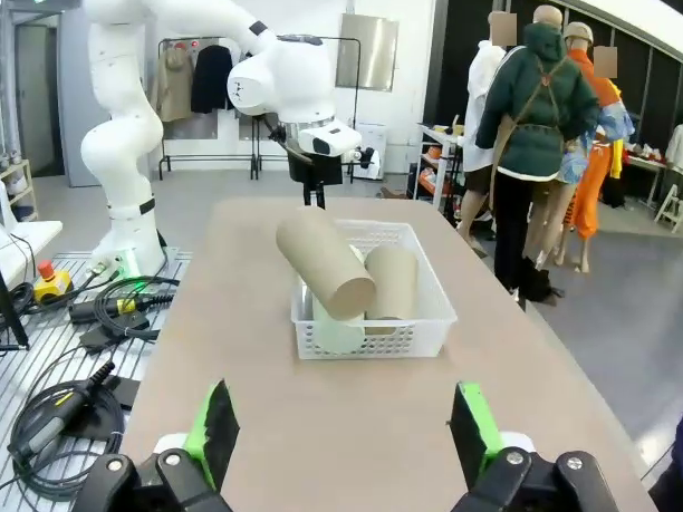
Question: depth of the basket @ (426, 324)
In feet, please.
Answer: Close to 1.6 ft.

Question: Depth estimate for the surface at (515, 465), please. In feet, please.
Answer: Close to 0.3 ft.

Question: is the surface at (644, 332) nearer to camera compared to the surface at (181, 206)
Return a boolean.
Answer: True

